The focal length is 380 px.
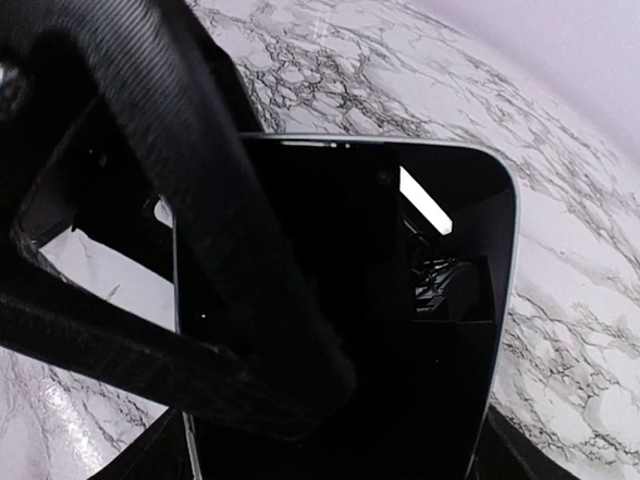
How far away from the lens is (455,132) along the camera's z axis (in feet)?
1.118

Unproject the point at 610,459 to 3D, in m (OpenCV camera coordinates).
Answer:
(0.208, 0.159, 0.180)

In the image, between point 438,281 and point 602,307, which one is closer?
point 438,281

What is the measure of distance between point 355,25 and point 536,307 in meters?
0.408

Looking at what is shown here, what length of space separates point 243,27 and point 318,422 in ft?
1.486

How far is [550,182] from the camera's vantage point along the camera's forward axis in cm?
32.9

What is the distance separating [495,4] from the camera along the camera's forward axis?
0.464 meters

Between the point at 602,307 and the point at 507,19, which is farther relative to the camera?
the point at 507,19

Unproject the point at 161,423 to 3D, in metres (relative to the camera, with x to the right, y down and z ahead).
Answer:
(-0.038, 0.045, 0.078)

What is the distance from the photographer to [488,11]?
481mm

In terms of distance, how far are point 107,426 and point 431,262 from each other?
0.186 meters

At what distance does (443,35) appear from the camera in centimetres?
48.4

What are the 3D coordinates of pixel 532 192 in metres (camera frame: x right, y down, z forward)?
(0.202, -0.045, 0.315)

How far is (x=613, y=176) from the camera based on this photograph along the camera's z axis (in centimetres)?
36.9

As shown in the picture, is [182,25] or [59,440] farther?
[59,440]

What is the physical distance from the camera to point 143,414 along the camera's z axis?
0.168 meters

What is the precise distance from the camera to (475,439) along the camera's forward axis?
0.076m

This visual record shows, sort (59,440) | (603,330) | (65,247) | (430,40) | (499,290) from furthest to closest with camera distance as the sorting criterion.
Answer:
(430,40) → (603,330) → (65,247) → (59,440) → (499,290)

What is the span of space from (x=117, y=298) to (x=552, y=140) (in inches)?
18.07

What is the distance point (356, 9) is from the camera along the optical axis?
0.481 m

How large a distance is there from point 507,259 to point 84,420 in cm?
20.8

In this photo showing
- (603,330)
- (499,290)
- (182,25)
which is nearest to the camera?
(182,25)
